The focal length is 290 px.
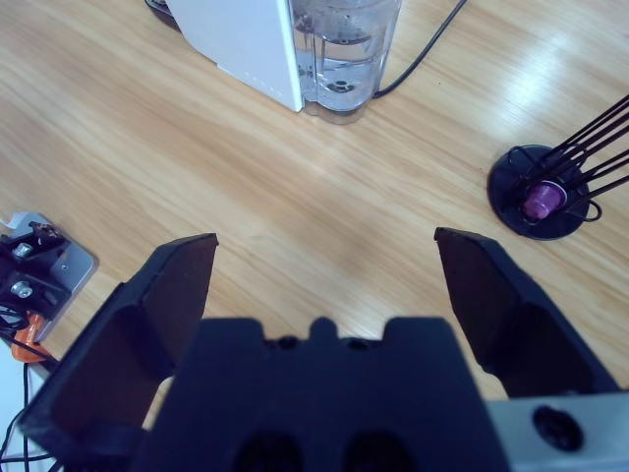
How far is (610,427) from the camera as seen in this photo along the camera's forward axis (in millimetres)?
43

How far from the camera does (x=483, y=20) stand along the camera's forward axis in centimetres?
37.2

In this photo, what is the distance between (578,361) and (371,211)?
10.89 inches

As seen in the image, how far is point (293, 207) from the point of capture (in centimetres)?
33.2

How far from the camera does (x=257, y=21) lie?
25.2 centimetres

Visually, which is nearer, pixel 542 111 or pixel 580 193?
pixel 580 193

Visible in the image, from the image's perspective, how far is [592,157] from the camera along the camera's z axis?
33.5 cm

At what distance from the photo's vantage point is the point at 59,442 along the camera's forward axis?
0.159 ft

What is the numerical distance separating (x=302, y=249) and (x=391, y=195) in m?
0.119

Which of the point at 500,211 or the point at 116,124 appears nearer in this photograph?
the point at 500,211

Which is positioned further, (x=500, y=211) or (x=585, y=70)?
(x=585, y=70)

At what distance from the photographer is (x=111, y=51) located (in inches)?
14.80

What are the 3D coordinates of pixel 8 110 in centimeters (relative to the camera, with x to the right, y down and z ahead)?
(-41.5, -18.4, 36.4)

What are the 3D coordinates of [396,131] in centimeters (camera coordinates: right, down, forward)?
(8.8, -14.1, 34.7)

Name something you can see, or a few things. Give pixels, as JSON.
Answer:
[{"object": "black wire stand", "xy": [545, 192]}, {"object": "clear water tank", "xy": [343, 54]}]

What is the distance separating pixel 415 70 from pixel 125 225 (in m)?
0.393

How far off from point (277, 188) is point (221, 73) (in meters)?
0.172

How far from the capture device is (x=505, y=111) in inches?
13.70
